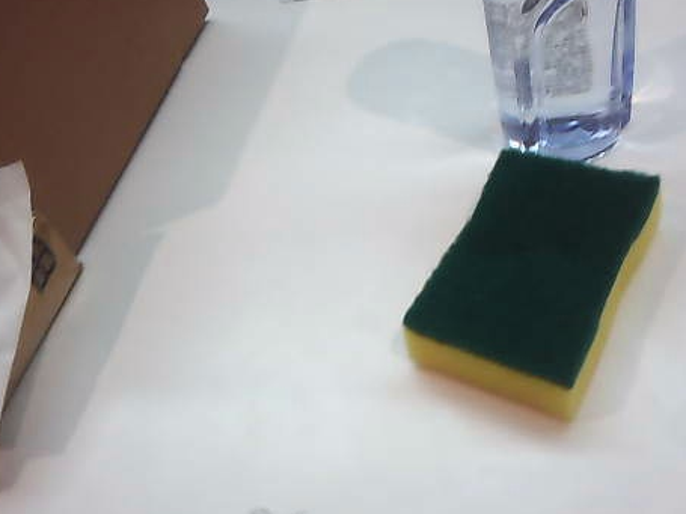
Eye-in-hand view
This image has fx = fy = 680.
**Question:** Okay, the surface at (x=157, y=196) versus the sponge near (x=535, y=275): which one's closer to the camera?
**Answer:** the sponge near (x=535, y=275)

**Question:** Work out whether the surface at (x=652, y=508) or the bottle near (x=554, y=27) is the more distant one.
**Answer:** the bottle near (x=554, y=27)

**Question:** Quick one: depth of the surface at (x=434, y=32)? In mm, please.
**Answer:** 435 mm

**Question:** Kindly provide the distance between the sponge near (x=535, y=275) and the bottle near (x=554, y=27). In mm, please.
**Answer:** 100 mm

